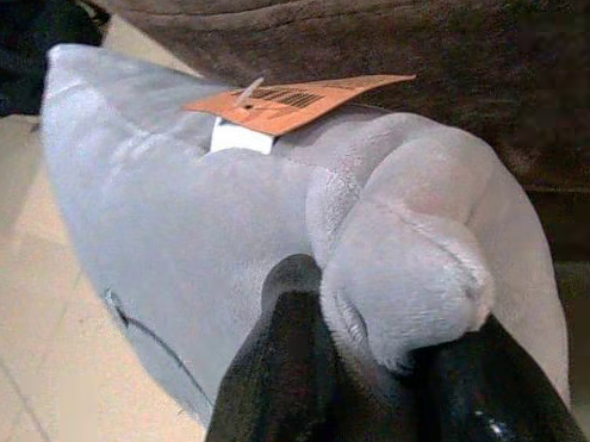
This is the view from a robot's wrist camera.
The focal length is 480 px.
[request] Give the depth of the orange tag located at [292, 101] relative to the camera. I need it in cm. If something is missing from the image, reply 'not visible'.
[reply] 14.0
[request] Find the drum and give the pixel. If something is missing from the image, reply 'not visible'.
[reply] not visible
